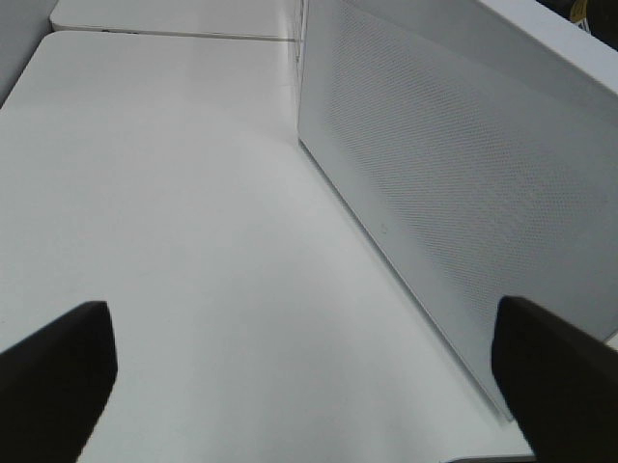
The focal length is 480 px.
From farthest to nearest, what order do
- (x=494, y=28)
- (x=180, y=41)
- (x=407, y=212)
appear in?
1. (x=180, y=41)
2. (x=407, y=212)
3. (x=494, y=28)

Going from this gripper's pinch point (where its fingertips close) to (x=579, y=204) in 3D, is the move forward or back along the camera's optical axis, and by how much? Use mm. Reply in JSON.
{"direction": "forward", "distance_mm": 130}

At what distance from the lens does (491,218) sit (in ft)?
1.021

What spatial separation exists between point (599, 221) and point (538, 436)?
177mm

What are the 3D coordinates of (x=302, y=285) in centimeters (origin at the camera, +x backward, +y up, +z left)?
(-42.9, -6.8, 0.4)

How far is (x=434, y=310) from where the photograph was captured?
40.7 cm

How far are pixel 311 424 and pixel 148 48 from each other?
21.45 inches

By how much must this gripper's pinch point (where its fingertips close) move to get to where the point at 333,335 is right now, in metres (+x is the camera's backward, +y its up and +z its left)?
(-0.279, -0.073, -0.022)

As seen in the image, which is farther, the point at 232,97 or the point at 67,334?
the point at 232,97

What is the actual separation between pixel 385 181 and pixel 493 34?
0.167 metres

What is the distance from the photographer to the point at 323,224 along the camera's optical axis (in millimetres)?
479

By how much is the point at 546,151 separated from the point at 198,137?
15.45 inches

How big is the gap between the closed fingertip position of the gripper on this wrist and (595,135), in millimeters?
190

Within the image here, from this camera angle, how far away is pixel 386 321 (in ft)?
1.349

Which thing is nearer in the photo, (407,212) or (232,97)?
(407,212)

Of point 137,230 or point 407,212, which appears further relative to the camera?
point 137,230

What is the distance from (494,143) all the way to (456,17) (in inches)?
3.09

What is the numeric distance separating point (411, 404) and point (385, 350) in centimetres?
4.5

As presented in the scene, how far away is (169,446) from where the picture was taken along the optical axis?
13.20 inches

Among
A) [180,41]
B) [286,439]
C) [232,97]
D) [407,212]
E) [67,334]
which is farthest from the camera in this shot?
[180,41]

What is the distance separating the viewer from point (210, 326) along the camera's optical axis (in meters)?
0.398

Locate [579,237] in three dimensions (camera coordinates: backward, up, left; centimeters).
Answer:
(-25.6, -1.5, -14.5)

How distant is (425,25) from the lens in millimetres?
312

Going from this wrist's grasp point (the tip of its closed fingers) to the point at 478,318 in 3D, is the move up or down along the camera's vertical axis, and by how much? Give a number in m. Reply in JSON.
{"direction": "down", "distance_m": 0.049}

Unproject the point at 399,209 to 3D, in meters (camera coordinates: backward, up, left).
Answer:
(-0.406, 0.001, -0.079)

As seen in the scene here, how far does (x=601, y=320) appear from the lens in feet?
0.853

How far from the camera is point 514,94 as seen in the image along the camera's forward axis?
266 millimetres
